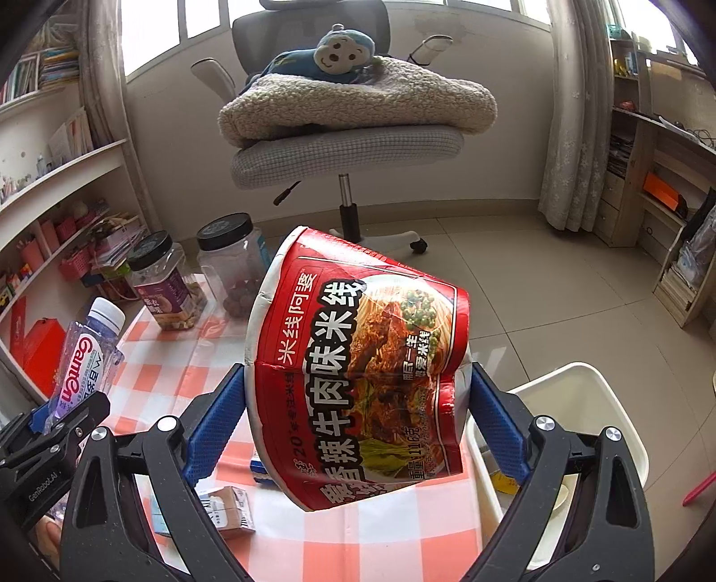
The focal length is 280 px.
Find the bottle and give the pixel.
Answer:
(84,358)

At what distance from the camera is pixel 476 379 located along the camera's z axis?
0.097 meters

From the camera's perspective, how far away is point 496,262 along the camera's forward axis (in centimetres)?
93.8

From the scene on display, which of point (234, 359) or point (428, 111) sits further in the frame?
point (428, 111)

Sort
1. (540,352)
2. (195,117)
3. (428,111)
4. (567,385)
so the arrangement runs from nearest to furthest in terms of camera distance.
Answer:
1. (567,385)
2. (428,111)
3. (540,352)
4. (195,117)

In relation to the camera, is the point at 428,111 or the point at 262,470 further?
the point at 428,111

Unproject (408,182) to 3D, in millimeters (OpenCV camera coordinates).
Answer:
(230, -499, 1173)

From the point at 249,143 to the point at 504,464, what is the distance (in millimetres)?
561

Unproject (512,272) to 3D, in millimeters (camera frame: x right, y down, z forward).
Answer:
(555, -73, 882)

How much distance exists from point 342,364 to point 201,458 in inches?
2.28

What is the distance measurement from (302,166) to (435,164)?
0.920 metres

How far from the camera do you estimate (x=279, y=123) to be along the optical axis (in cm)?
40.6

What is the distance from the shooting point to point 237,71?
0.795m

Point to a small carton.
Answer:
[228, 515]

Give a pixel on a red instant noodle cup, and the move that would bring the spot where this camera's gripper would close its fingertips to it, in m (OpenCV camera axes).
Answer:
(363, 376), offset (0.001, -0.008, -0.039)

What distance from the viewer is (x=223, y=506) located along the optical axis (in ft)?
0.592

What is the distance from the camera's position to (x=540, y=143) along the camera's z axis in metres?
1.006

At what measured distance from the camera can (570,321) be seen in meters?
0.667

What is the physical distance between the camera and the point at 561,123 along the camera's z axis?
767 millimetres

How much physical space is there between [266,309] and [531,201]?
1.512m

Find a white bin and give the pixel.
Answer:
(594, 416)
